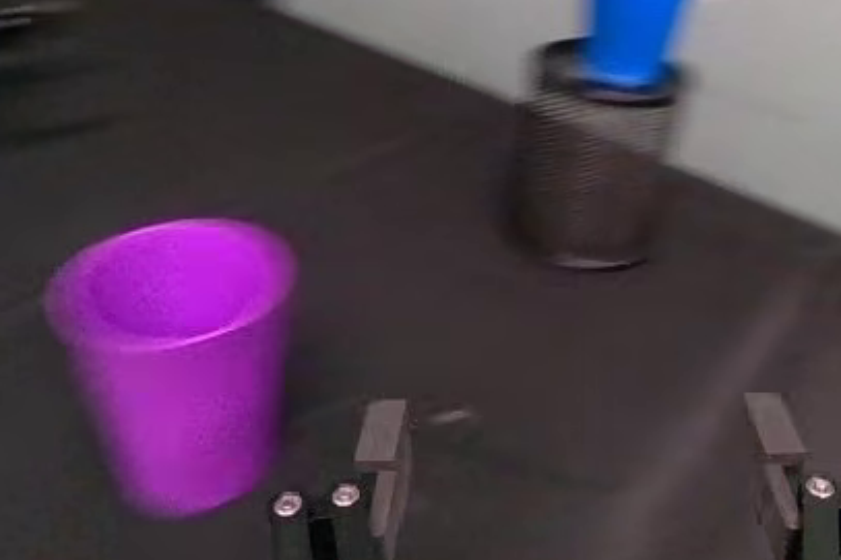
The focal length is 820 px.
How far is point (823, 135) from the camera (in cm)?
74.3
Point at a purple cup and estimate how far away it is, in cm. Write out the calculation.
Location: (170, 310)
Opposite edges: (146, 229), (254, 483)
Span in the image = sqrt((254 - 146)^2 + (483 - 229)^2) = 276 px
Actual span: about 9.4 cm
Depth = focal length * actual span / span in the image = 820 * 9.4 / 276 = 27.9 cm
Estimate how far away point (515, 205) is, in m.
0.444
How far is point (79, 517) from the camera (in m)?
0.265
